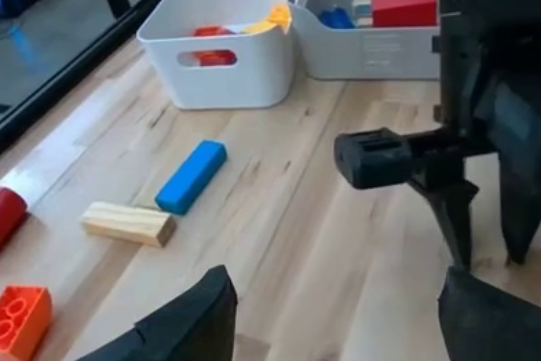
* **sideways offset of the orange block located at (13, 328) from fingertips:** left 0.196 metres
* **required lateral move for the blue block located at (187, 182):** left
* **measured depth of the orange block located at (13, 328):** 0.290 metres
* **fingertip plane to the blue block located at (187, 182):** 0.261 metres
